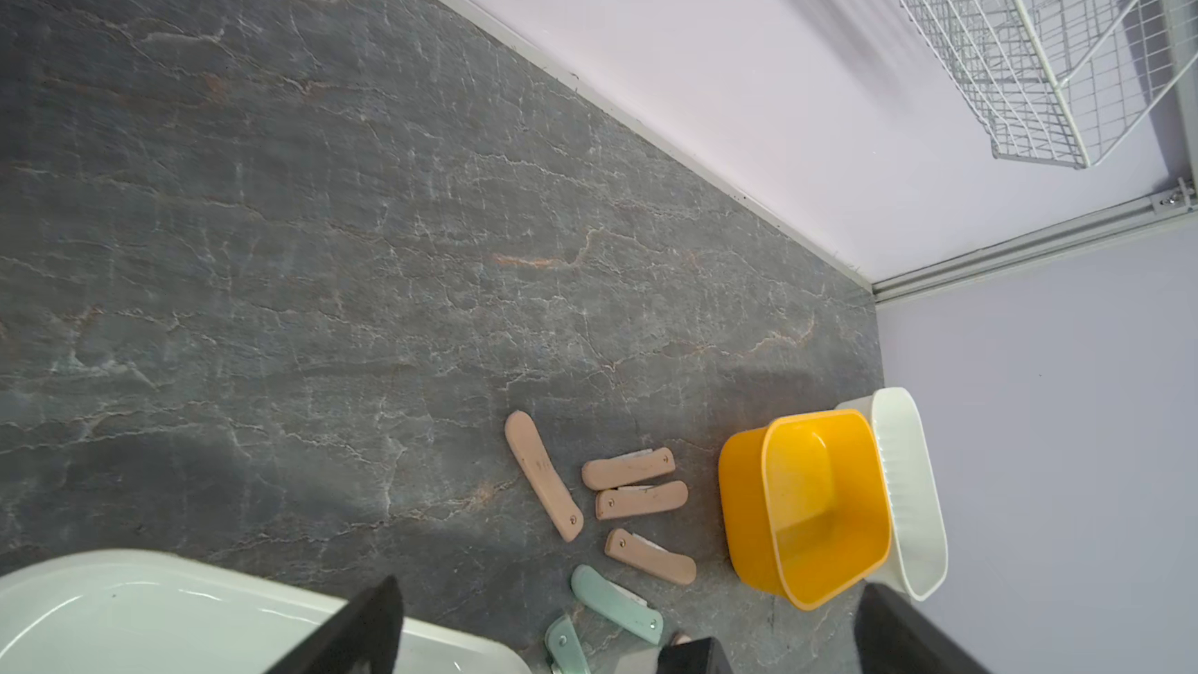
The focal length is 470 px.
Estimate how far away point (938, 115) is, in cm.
53.4
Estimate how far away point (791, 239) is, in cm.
68.8
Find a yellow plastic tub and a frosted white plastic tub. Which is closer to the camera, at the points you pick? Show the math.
Yellow plastic tub: pixel (799, 469), depth ≈ 56.9 cm
Frosted white plastic tub: pixel (901, 443), depth ≈ 65.9 cm
Comparison: 56.9 < 65.9
Closer to the camera: yellow plastic tub
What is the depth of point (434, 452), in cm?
31.0
